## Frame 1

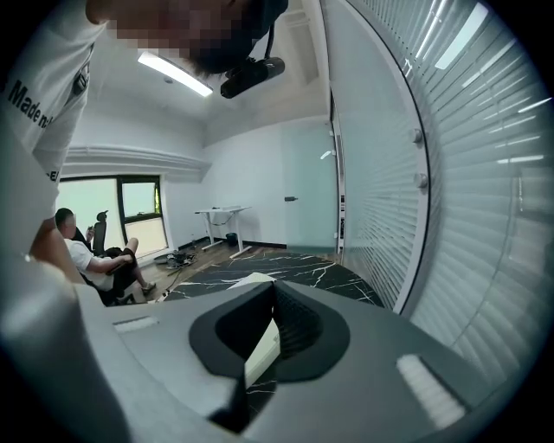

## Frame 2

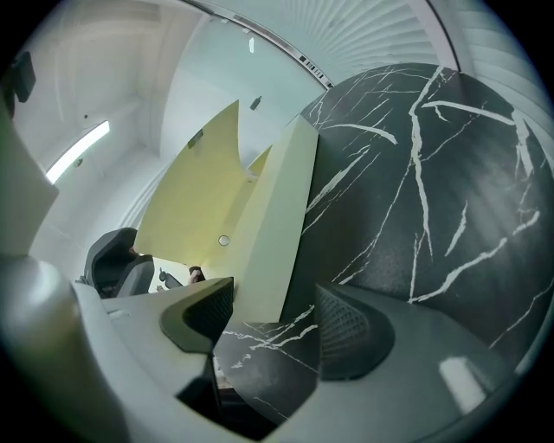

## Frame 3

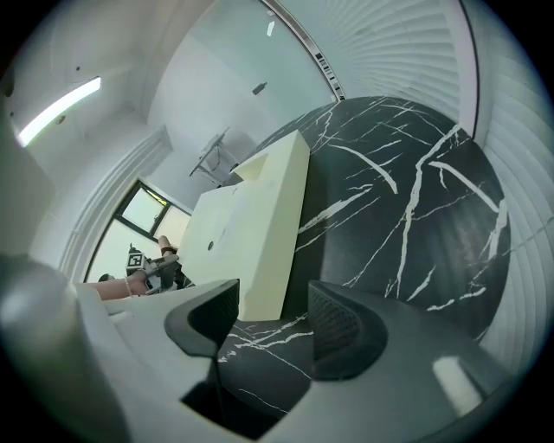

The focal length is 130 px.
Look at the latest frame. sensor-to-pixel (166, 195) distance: 2.4 meters
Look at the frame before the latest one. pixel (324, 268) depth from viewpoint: 0.1 meters
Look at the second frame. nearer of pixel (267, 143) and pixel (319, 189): pixel (319, 189)
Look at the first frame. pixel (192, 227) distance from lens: 3.0 meters
